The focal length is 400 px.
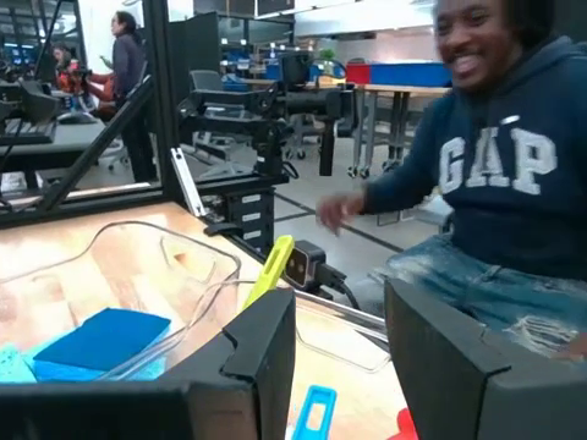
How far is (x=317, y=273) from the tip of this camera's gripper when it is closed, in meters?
0.354

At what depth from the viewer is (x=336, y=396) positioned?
1.049 feet

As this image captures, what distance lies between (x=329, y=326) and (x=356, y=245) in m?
2.392

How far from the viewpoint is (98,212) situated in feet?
2.366

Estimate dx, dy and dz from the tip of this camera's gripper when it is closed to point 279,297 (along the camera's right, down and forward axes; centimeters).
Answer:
(-1.5, -0.2, -1.6)

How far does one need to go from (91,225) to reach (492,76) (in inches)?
29.34

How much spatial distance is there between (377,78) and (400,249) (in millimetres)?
1403

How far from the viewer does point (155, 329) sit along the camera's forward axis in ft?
1.173

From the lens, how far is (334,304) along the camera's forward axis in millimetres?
436

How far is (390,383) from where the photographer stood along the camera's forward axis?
0.335 metres

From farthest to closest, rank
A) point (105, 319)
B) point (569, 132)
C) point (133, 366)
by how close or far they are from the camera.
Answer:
point (569, 132), point (105, 319), point (133, 366)

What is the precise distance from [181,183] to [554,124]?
2.130ft

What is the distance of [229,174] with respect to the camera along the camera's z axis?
0.924 meters

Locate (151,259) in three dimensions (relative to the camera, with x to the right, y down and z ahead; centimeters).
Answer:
(-19.7, 5.5, 55.0)

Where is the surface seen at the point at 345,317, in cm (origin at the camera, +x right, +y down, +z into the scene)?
(5.6, 10.5, 42.6)

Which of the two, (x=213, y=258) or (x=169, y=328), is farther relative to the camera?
(x=213, y=258)

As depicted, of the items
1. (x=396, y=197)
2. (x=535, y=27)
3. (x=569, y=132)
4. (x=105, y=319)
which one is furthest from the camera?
(x=396, y=197)

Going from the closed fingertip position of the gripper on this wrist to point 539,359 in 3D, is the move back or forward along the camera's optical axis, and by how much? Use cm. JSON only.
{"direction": "back", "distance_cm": 4.7}

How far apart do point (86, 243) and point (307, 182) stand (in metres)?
3.472

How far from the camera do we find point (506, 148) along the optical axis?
2.246ft

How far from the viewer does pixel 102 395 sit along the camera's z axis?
0.117 ft

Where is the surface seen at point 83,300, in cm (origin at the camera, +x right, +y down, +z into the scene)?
(-24.0, 9.2, 45.2)

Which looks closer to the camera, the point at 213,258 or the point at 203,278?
the point at 203,278

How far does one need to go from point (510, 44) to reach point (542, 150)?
0.640 feet

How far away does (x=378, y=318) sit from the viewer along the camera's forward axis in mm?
419

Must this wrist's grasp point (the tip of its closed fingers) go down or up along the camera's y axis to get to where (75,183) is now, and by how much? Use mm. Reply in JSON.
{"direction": "up", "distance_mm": 83}

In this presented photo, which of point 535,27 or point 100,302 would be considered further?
point 535,27
